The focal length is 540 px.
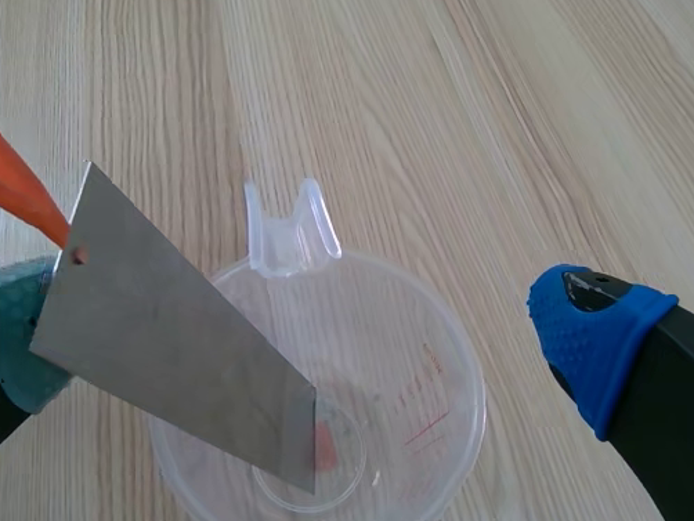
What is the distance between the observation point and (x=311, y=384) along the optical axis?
22.2 cm

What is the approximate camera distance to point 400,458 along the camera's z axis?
22.5cm

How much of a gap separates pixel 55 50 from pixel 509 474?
34.1 centimetres

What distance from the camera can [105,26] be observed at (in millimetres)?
342

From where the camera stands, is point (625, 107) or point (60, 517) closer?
point (60, 517)

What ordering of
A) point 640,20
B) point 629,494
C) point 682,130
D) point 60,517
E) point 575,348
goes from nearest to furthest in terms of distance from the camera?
point 575,348
point 60,517
point 629,494
point 682,130
point 640,20

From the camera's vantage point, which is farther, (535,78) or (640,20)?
(640,20)

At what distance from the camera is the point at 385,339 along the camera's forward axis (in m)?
0.25

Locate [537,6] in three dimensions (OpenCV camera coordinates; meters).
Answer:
(0.142, -0.190, 0.400)

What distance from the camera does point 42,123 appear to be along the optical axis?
29.9 cm

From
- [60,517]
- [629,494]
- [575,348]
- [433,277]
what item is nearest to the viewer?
[575,348]

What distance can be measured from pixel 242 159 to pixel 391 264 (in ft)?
0.33

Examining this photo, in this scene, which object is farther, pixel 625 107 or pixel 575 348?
pixel 625 107

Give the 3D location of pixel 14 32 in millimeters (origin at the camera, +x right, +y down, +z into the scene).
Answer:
(-201, -138, 332)

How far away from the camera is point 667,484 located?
0.265 feet

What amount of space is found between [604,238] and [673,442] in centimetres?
24.0

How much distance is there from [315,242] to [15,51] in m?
0.22

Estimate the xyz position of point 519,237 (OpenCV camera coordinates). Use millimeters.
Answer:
(93, -13, 291)

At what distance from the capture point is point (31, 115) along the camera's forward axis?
0.30m

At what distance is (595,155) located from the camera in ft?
1.07

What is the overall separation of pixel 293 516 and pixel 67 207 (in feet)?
0.61

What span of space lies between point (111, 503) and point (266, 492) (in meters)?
0.06

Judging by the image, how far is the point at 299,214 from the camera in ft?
0.93
